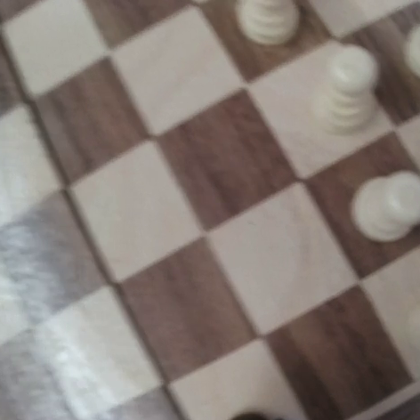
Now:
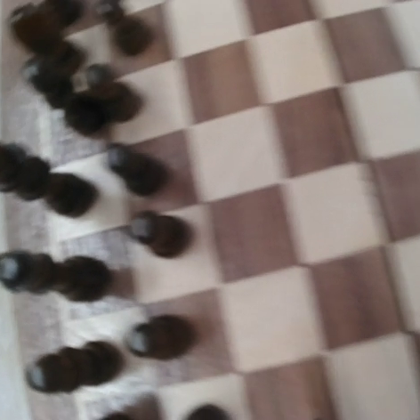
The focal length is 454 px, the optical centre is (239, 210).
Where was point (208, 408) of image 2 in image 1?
out of view
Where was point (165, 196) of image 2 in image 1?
out of view
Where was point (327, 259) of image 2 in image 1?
[8, 221]
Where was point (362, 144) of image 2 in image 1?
[28, 84]
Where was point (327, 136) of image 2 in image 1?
out of view
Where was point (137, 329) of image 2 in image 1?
out of view
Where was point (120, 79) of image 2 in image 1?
out of view
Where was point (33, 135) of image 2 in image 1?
out of view
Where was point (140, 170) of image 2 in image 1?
out of view
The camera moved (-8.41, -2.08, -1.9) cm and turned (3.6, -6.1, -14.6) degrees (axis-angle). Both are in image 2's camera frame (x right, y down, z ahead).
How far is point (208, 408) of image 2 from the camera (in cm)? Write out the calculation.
Match in image 1: out of view, so can't triangulate
Depth ≈ 14.8 cm
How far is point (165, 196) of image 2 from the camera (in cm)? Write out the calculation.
Match in image 1: out of view, so can't triangulate
Depth ≈ 16.6 cm
